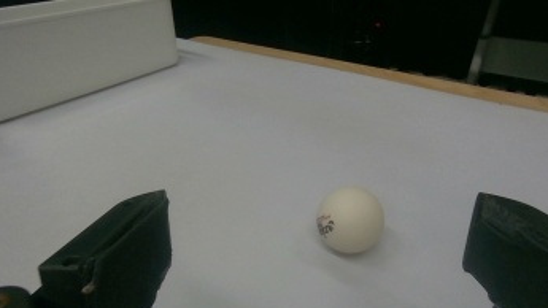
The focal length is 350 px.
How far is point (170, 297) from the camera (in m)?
0.193
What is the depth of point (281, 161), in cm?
30.1
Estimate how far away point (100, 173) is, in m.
0.294
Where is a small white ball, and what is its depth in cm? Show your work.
Pixel: (351, 221)
Opposite edges: (316, 220), (383, 220)
Span in pixels = 383 - 316 = 67 px
Real span ≈ 3.8 cm
Distance from the camera = focal length * real span / span in pixels = 350 * 3.8 / 67 = 19.9 cm
